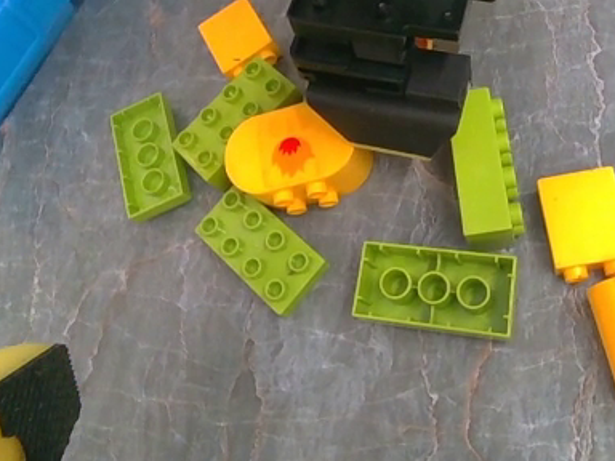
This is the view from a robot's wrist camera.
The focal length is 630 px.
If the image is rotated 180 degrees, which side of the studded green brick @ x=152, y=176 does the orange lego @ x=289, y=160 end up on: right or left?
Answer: left
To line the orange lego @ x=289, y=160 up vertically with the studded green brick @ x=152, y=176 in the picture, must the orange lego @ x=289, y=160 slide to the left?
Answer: yes
